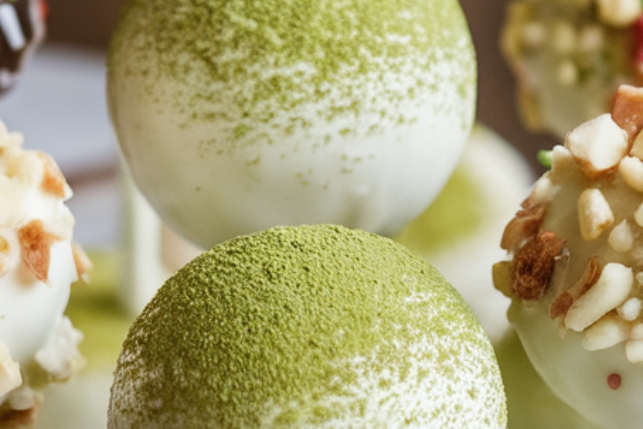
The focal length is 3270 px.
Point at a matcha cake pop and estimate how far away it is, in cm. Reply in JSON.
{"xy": [292, 75], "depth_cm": 34.7}
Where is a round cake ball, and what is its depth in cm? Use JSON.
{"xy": [305, 418], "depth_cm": 31.9}
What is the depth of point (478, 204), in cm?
47.7
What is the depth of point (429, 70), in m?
0.353
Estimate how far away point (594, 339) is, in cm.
33.5
